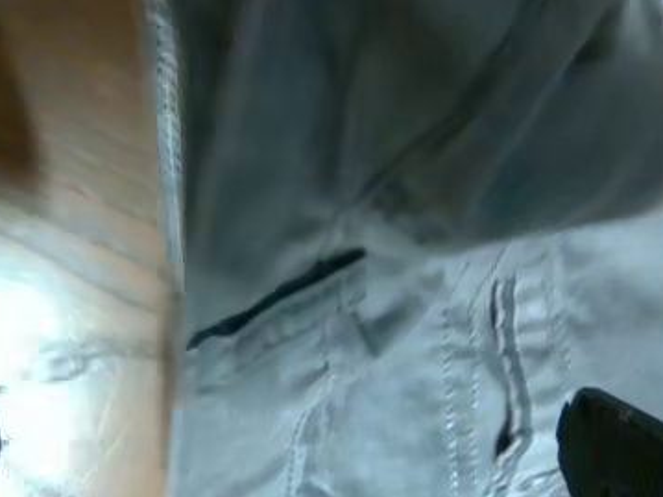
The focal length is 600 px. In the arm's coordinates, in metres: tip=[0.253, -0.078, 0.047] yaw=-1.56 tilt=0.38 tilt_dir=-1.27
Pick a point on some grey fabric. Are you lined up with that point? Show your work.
Grey fabric: at (359, 115)
Spot straight below the gripper: (187, 269)
Gap right in the picture ≈ 0.043 m
Gap up in the picture ≈ 0.037 m
Picture right, in the arm's axes = (cos(yaw), sin(yaw)) = (cos(-1.56), sin(-1.56)) = (0.011, -1.000)
Picture up, in the arm's axes = (-sin(yaw), cos(yaw)) = (1.000, 0.011)
Move = gap right * picture right + gap up * picture up = 0.043 * (0.011, -1.000) + 0.037 * (1.000, 0.011) = (0.037, -0.043) m
Target = tip + move = (0.253, -0.078) + (0.037, -0.043) = (0.290, -0.121) m
Distance to move = sqrt(0.037^2 + (-0.043)^2) = 0.057 m
Lined up (within 0.02 m)? 0.057 >= 0.02, so no
